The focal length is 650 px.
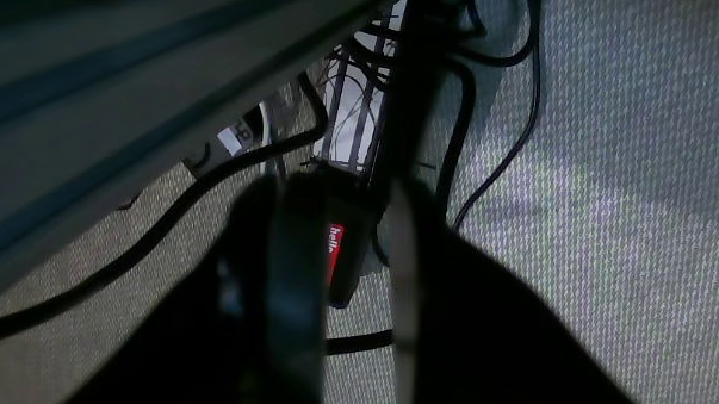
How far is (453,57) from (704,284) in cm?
36.7

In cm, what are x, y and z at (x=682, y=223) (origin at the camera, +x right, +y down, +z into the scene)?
(33.7, 2.4, 68.8)

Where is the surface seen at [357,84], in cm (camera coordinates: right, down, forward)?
(-0.3, -11.4, 66.9)

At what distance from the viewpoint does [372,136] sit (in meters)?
0.688

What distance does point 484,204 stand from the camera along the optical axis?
73.1 cm

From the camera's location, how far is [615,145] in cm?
67.1

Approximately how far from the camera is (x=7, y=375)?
3.725 feet

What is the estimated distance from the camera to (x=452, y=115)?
27.35 inches

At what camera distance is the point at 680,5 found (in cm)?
60.5

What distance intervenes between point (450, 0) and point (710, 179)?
0.312 meters

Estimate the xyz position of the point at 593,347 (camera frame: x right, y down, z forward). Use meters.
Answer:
(0.282, 0.177, 0.778)

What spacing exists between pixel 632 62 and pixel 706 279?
0.256 meters

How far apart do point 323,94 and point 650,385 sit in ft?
1.716

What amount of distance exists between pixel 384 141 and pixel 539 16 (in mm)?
186

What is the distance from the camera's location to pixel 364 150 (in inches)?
27.46

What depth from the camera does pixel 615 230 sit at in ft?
2.328

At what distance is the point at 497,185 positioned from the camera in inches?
28.31

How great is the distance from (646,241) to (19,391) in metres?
1.072
